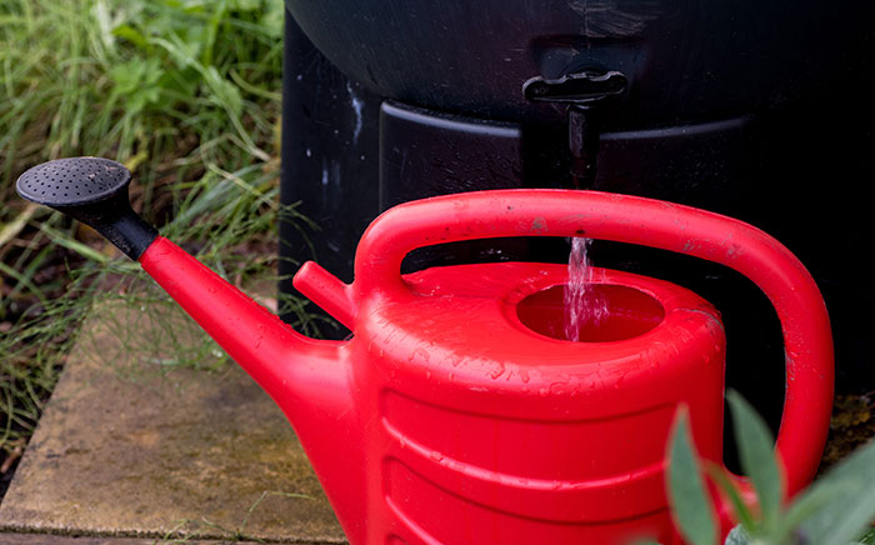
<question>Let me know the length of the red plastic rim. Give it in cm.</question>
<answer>12 centimetres</answer>
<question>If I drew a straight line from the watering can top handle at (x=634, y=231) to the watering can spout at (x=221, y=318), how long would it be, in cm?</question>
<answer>34 centimetres</answer>
